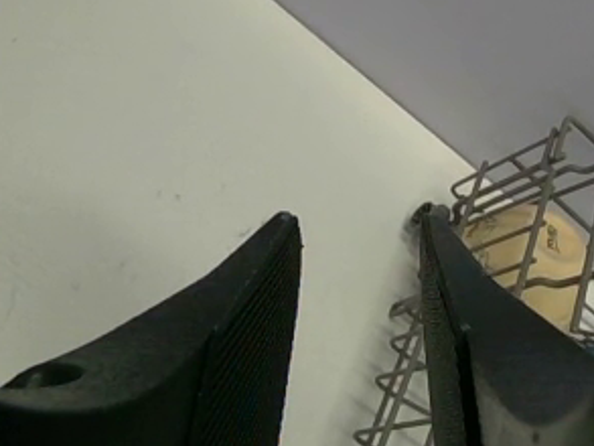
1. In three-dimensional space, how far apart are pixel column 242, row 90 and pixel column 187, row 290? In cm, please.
~50.3cm
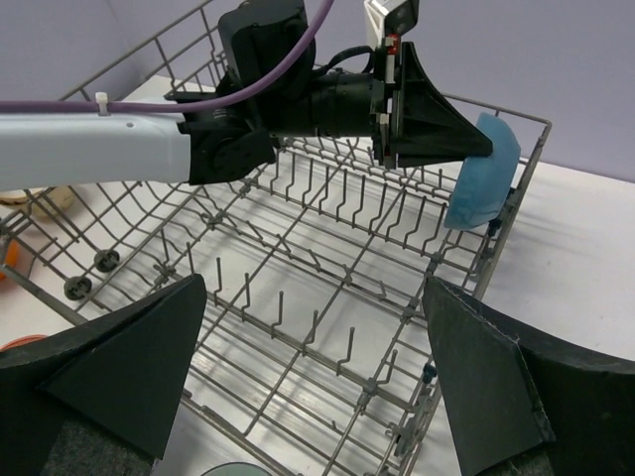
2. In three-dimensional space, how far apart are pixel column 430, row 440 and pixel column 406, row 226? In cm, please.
~28.0cm
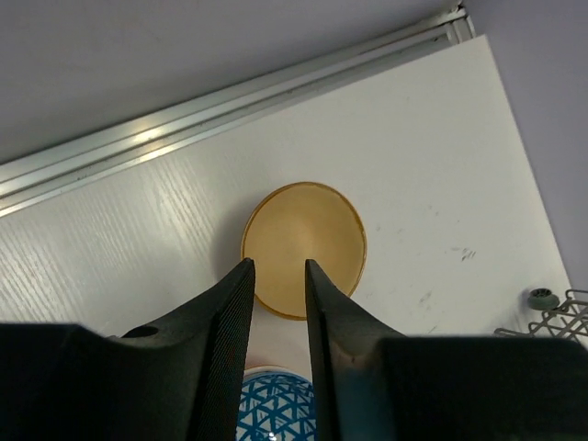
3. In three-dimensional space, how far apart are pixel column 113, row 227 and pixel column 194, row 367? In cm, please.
~26.6cm
